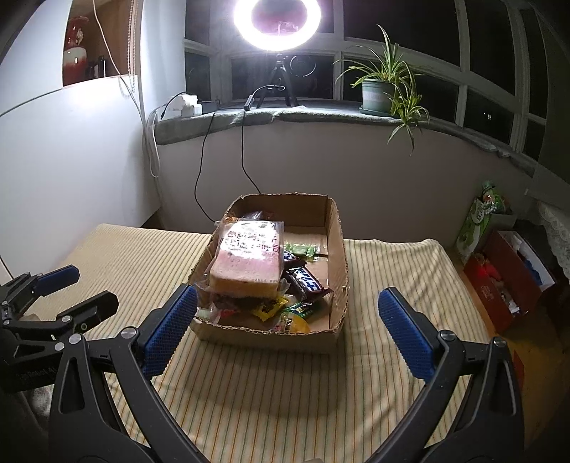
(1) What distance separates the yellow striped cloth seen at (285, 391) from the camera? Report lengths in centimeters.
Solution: ~17.6 cm
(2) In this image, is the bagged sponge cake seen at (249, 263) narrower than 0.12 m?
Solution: Yes
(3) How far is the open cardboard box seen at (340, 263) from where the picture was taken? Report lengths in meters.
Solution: ~0.262 m
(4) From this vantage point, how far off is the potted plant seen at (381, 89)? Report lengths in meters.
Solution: ~0.499 m
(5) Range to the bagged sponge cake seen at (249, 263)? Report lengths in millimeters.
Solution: ~251 mm
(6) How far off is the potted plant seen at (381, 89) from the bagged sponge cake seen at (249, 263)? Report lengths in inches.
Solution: ~23.2 in
